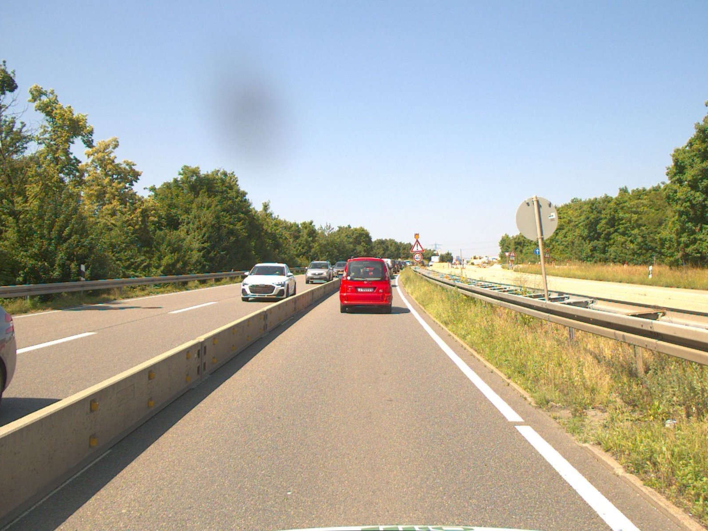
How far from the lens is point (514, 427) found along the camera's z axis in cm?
692

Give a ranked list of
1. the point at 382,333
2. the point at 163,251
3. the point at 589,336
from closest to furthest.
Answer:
the point at 589,336, the point at 382,333, the point at 163,251

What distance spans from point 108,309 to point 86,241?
1045 cm

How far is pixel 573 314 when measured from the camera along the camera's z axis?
32.9ft

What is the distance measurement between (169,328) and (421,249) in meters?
43.1

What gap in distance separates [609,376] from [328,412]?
3479mm

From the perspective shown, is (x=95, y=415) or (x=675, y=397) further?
(x=675, y=397)

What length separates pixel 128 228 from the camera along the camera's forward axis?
4520 cm

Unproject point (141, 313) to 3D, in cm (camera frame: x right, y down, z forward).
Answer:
(-624, 134, 2124)

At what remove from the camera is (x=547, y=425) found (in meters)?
6.83

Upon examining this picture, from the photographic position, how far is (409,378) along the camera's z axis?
9670 millimetres

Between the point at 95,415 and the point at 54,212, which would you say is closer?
the point at 95,415

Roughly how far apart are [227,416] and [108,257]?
110 ft

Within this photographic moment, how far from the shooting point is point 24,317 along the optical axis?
7.47m

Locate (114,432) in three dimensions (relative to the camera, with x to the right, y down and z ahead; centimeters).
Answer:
(-196, 130, 594)

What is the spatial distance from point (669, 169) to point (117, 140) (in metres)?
37.9

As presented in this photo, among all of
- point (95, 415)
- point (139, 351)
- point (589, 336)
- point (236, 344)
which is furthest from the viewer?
point (139, 351)

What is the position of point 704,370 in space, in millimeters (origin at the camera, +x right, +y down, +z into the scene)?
(3320, 943, 6655)

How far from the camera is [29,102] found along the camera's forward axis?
115 ft

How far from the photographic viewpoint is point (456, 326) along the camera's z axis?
16.2 m

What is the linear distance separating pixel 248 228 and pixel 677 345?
59.3 metres

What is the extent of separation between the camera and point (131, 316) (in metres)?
20.2
